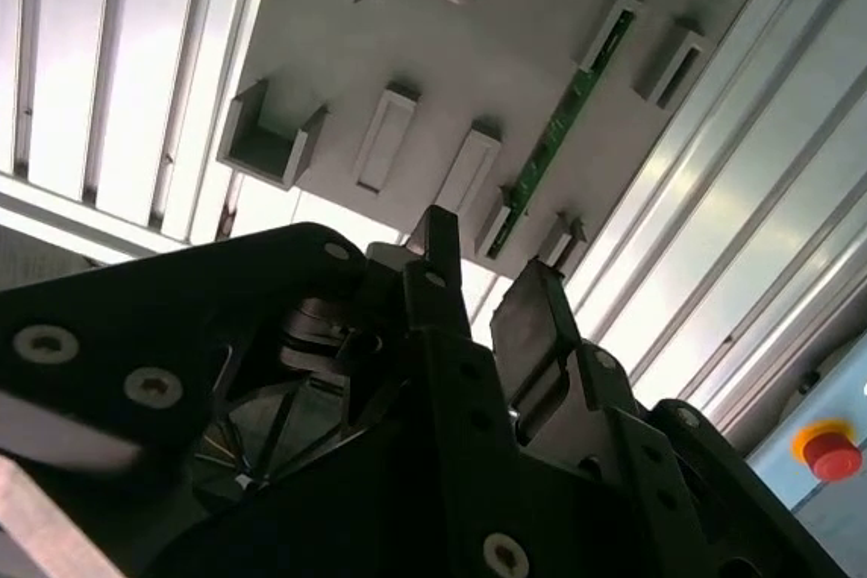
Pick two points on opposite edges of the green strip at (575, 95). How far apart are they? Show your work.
Actual size ≈ 13.2 cm
Endpoints: (488, 250), (624, 10)
Size in the image = √((624 − 488)² + (250 − 10)²) = 276 px
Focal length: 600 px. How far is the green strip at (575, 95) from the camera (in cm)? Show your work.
Distance from the camera = focal length × actual size ÷ size in the image = 600 × 13.2 ÷ 276 = 28.7 cm
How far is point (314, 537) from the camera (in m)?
0.066
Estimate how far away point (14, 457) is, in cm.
6.5
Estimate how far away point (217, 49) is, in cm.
30.6
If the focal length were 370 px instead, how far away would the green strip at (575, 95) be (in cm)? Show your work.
Distance from the camera = focal length × actual size ÷ size in the image = 370 × 13.2 ÷ 276 = 17.7 cm
